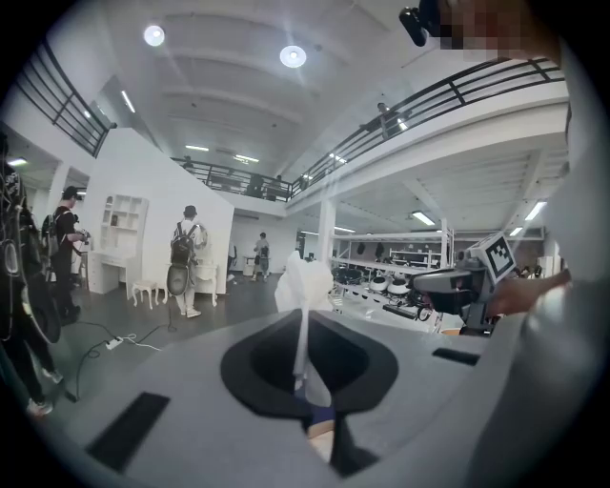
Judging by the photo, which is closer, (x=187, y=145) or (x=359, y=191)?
(x=359, y=191)

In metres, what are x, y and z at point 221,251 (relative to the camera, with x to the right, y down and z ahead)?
(-1.767, 0.214, 2.871)

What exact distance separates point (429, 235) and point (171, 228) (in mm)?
4174

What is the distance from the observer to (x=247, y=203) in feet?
14.510

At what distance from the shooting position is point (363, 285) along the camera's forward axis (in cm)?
232.0

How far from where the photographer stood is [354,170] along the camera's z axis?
2.190 m

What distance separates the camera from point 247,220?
5322mm

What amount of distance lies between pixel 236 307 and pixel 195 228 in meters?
1.686

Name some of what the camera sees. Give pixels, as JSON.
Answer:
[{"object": "crumpled white tissue", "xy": [303, 285]}]

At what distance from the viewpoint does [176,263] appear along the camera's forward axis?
65.18 inches

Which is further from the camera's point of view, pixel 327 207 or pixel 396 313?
pixel 327 207

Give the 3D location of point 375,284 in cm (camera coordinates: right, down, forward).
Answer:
(104.2, 62.9, 191.3)

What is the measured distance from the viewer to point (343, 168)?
2.401 meters

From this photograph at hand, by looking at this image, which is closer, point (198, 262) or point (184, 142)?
point (198, 262)

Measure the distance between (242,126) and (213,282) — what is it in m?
5.998

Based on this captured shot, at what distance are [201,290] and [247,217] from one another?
3334 millimetres

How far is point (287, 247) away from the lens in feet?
20.338

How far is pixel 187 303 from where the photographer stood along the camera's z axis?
182.6 centimetres
